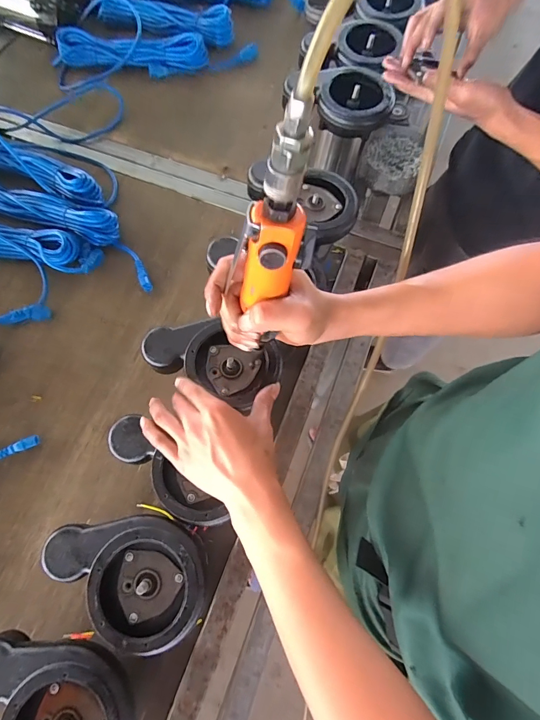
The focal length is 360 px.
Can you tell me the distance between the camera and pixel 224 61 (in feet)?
3.048

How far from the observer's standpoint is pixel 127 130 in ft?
2.699

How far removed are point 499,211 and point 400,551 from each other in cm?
61.3

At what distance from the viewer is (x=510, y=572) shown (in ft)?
0.777

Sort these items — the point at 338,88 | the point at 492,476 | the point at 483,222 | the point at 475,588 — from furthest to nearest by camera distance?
1. the point at 483,222
2. the point at 338,88
3. the point at 492,476
4. the point at 475,588

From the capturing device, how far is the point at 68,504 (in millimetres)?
508

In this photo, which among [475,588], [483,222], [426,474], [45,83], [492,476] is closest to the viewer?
[475,588]

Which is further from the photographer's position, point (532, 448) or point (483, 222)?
point (483, 222)

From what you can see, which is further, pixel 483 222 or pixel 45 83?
pixel 45 83

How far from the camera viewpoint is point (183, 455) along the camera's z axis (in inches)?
13.73

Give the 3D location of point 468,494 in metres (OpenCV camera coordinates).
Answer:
(0.149, 0.106, 0.287)

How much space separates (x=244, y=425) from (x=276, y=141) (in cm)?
23.3

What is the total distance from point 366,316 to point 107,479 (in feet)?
1.503

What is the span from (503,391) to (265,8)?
4.196 feet

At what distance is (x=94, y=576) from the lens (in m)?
0.328

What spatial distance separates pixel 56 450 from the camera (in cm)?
54.7

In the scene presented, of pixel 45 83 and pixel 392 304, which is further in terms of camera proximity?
pixel 45 83

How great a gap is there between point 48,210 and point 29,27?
0.682 metres

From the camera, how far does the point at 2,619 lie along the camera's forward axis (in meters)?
0.444

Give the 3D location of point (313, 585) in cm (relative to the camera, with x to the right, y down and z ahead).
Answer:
(3.1, 17.0, 26.2)

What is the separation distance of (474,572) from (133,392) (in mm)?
502

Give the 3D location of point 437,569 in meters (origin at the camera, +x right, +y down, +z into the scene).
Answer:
(0.129, 0.166, 0.285)

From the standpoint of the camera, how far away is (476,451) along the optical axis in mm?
298
